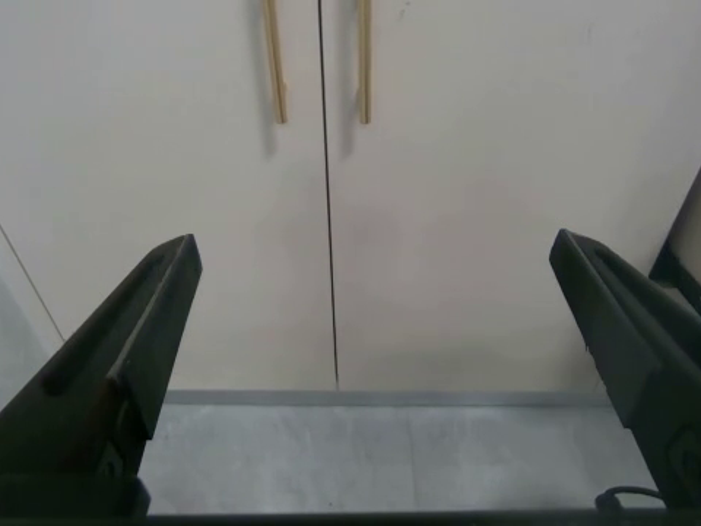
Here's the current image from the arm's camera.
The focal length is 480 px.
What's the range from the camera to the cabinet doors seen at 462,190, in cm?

roughly 51.0 centimeters

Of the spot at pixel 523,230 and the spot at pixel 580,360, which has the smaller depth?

the spot at pixel 523,230

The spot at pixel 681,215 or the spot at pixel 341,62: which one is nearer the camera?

the spot at pixel 341,62

